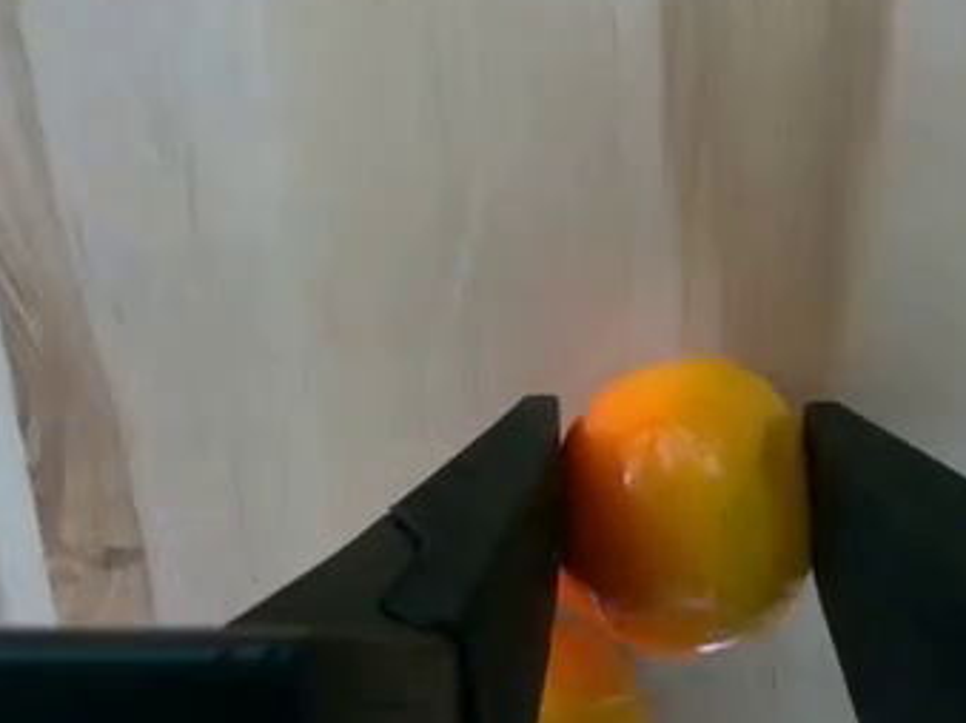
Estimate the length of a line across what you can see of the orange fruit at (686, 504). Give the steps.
Real size ~ 3.1 cm
Opposite edges: (686, 360), (686, 653)
Apparent size = 653 - 360 = 293 px
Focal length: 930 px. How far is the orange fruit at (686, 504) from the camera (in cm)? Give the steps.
Distance from the camera = focal length * real size / apparent size = 930 * 3.1 / 293 = 9.8 cm
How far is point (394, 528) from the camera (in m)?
0.073
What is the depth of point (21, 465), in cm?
13.2
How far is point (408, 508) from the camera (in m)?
0.077
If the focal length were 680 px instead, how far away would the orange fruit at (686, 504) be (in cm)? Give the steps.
Distance from the camera = focal length * real size / apparent size = 680 * 3.1 / 293 = 7.2 cm
